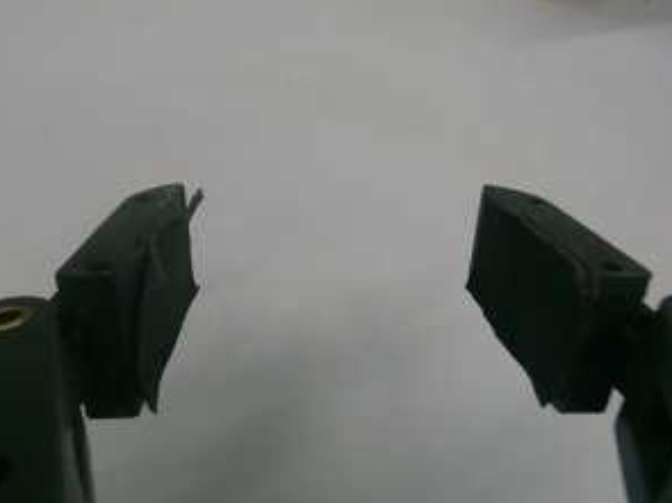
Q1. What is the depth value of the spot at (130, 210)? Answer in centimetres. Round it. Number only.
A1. 9

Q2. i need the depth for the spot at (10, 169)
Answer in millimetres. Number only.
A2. 165

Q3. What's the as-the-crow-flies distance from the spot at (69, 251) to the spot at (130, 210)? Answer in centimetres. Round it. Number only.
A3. 7

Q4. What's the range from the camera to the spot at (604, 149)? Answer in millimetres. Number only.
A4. 235

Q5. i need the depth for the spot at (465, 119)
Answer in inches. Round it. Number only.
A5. 9

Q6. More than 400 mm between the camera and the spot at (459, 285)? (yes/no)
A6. No.

